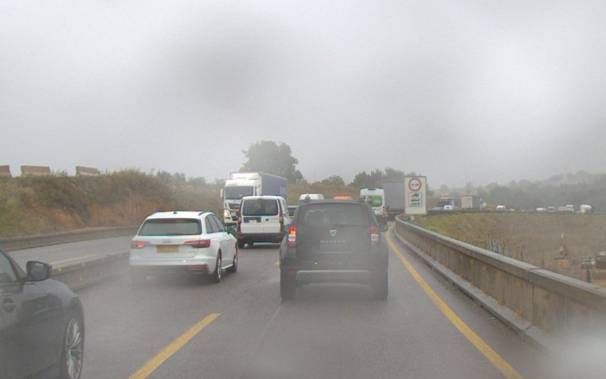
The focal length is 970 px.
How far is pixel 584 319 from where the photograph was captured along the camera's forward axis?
8.55 metres

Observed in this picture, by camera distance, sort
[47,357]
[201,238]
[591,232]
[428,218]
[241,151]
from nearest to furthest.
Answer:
[47,357] < [591,232] < [241,151] < [201,238] < [428,218]

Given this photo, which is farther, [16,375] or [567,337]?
[567,337]

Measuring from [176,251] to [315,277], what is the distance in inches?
172

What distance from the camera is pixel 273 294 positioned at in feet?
51.7

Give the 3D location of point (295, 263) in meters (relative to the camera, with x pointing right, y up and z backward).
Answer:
(-0.12, -1.13, -15.42)

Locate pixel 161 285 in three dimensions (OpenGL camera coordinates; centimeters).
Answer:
(-273, -177, -1886)

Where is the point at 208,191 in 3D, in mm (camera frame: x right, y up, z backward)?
(-1488, -36, -15388)

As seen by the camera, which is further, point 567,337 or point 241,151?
point 241,151

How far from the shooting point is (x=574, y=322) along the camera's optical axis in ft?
29.5

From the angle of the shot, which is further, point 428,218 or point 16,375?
point 428,218

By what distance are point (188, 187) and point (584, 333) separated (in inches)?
457

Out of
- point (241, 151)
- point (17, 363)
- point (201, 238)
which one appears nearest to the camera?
point (17, 363)

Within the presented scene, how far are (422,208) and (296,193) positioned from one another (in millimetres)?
37855

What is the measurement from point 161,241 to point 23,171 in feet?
189

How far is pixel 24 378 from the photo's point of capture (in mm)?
6786

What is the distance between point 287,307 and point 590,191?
7.48 meters

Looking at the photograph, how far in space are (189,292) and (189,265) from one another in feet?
1.68

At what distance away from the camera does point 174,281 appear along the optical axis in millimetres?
18920

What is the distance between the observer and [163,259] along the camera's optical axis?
18845 mm

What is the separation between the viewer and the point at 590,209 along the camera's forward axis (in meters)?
8.57

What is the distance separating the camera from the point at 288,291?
1538 cm

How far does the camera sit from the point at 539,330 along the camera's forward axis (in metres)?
10.2
